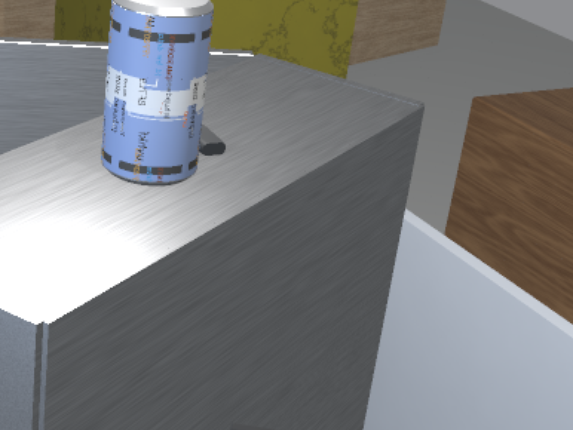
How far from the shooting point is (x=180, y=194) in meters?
0.786

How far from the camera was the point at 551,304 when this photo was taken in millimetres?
2410

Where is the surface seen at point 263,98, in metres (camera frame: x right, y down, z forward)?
(-0.019, -0.096, 0.981)

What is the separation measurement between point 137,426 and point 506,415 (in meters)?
0.662

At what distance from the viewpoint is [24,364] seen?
62.9cm

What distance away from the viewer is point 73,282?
66.1 centimetres

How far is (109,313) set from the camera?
66.9 cm

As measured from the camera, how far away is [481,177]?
100.11 inches

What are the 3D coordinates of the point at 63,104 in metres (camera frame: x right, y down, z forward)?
(-0.201, -0.099, 1.066)

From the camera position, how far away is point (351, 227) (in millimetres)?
956

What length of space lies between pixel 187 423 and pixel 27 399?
18.8 centimetres

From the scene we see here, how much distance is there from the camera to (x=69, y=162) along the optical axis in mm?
812

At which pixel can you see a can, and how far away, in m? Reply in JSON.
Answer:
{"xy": [156, 83], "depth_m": 0.759}
